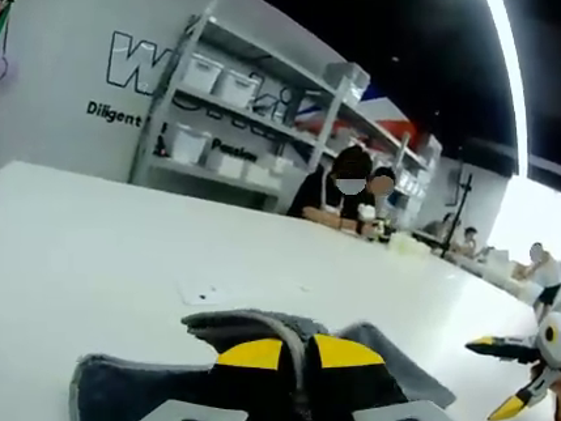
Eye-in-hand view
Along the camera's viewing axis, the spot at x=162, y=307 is 0.3m out.
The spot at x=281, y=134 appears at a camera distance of 3.0m.
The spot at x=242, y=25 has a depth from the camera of 2.3m.
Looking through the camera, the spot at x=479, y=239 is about 5.0m away.
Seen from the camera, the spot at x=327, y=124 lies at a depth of 2.6m.
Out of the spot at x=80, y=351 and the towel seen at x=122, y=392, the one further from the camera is the spot at x=80, y=351.
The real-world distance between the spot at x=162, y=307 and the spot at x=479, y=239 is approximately 6.5m.
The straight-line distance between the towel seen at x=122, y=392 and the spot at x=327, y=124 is 2.7m.
